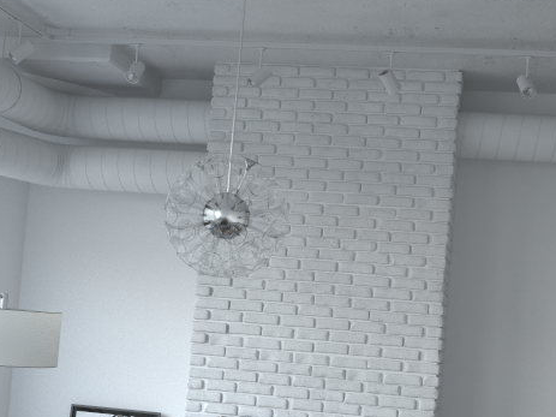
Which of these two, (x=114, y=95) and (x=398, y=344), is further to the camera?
(x=114, y=95)

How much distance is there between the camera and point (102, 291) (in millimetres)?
7901

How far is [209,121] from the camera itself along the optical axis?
726cm

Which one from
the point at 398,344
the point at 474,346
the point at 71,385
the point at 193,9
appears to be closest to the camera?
the point at 193,9

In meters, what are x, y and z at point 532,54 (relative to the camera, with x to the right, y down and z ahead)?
(1.47, -0.88, 6.17)

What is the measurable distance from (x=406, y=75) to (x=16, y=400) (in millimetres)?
3744

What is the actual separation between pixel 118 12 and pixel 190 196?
2.12 metres

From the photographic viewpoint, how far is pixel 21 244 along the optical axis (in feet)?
26.4

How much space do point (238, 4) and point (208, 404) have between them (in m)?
2.66

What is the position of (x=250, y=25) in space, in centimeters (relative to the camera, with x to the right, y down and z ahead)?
(-16, -107, 637)

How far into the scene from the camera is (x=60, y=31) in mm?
6895

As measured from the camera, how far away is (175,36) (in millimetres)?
6765

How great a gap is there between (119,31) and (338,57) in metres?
1.39

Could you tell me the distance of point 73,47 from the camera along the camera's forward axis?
277 inches

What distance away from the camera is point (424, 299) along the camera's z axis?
682 cm

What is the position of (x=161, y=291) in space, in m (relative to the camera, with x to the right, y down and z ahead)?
(-0.85, 0.61, 7.81)

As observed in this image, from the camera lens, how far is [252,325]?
7046mm

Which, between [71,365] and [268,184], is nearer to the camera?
[268,184]

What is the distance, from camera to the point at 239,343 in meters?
7.04

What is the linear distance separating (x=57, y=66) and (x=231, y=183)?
9.39 ft

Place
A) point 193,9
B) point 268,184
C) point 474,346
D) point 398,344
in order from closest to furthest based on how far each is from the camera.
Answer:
point 268,184 → point 193,9 → point 398,344 → point 474,346

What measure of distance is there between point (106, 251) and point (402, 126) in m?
2.45

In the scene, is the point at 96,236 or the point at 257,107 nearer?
the point at 257,107
